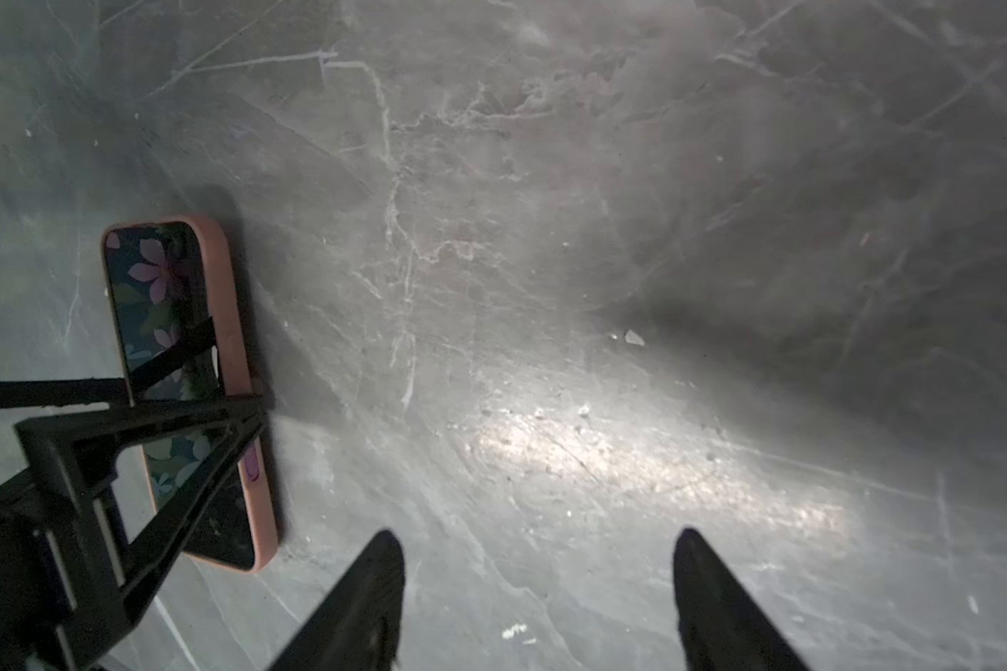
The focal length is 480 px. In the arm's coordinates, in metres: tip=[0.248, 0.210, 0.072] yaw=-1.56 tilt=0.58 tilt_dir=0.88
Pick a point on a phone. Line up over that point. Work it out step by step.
Phone: at (167, 258)
Where the gripper would land: (614, 434)
Offset right in the picture ≈ -0.188 m
Offset up in the picture ≈ 0.048 m
Picture right, in the arm's axes = (cos(yaw), sin(yaw)) = (cos(-1.56), sin(-1.56)) = (0.011, -1.000)
Picture up, in the arm's axes = (-sin(yaw), cos(yaw)) = (1.000, 0.011)
Move = offset right * picture right + offset up * picture up = -0.188 * (0.011, -1.000) + 0.048 * (1.000, 0.011) = (0.046, 0.189) m
Target = tip + move = (0.248, 0.210) + (0.046, 0.189) = (0.294, 0.399) m
Distance to move = sqrt(0.046^2 + 0.189^2) = 0.195 m
Lined up already (within 0.02 m)? 0.195 >= 0.02, so no
